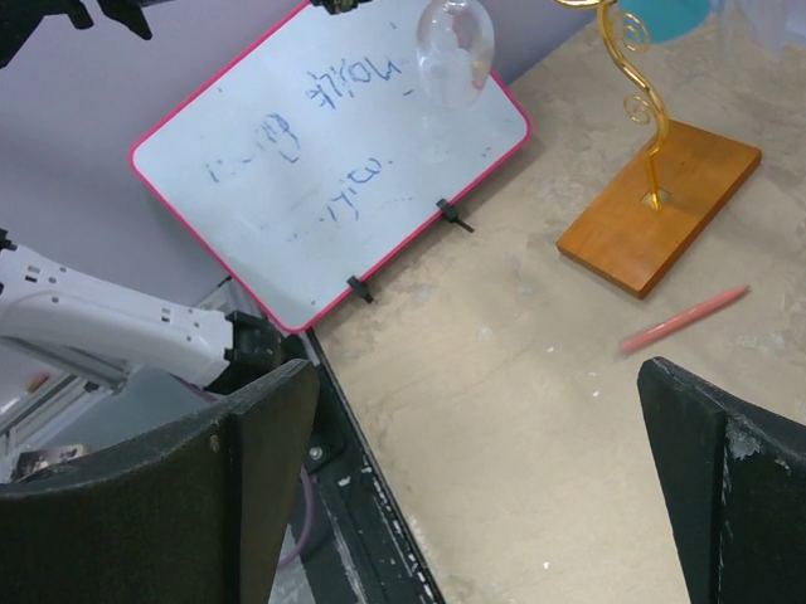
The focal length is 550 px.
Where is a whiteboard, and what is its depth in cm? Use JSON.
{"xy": [304, 162], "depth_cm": 67.4}
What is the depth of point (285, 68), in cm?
65.6
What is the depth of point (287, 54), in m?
0.655
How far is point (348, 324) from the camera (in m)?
0.719
